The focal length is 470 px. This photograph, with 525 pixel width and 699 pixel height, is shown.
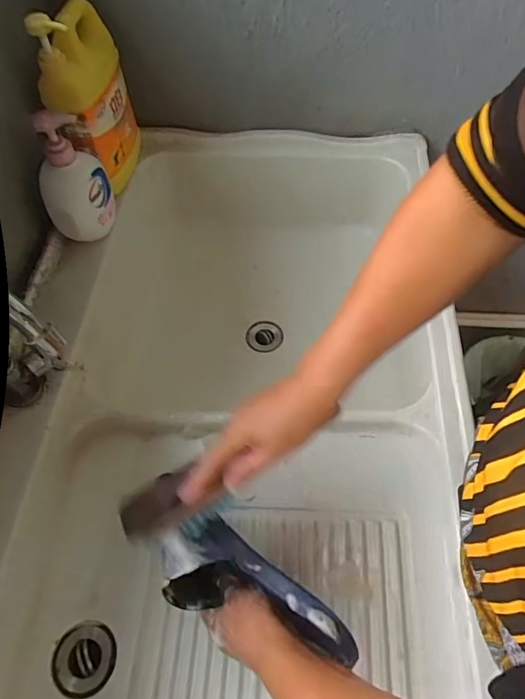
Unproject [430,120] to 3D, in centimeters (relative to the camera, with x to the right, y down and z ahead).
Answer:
(26.6, -36.5, 75.3)

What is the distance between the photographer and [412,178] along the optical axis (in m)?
0.781

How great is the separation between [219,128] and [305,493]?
611mm

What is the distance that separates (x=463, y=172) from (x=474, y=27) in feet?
1.551

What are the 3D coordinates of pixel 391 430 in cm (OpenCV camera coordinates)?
(15.3, 9.6, 55.9)

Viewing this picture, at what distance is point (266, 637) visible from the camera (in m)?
0.370

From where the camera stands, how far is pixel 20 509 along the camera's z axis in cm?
53.2

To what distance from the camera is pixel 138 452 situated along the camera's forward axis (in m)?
0.608

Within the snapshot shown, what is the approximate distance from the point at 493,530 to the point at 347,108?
2.237 ft

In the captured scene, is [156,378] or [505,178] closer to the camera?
[505,178]

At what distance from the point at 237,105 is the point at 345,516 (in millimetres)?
639

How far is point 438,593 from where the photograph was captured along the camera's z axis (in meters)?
0.463

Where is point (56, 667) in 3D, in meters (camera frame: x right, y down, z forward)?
(-0.213, 0.328, 0.488)

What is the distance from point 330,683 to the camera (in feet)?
1.038

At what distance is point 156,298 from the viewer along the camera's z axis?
2.812ft

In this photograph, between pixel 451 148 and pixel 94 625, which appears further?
pixel 94 625

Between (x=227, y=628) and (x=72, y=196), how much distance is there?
54.7 cm

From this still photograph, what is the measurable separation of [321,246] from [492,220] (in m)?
0.560

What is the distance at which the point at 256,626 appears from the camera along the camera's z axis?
1.255ft

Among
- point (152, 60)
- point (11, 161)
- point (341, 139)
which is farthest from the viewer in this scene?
point (341, 139)

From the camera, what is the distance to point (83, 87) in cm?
61.8

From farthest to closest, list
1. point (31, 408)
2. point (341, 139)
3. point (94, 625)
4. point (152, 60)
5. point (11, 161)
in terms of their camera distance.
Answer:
point (341, 139)
point (152, 60)
point (11, 161)
point (31, 408)
point (94, 625)

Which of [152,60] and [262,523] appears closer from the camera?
[262,523]
